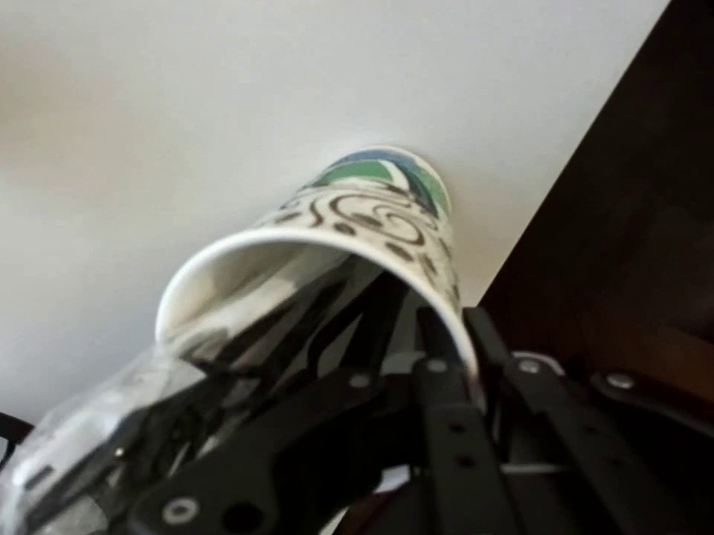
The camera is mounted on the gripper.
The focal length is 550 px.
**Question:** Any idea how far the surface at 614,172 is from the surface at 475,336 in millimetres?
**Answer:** 1045

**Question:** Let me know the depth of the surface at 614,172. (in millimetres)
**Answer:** 1054

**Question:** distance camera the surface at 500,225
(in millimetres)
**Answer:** 236

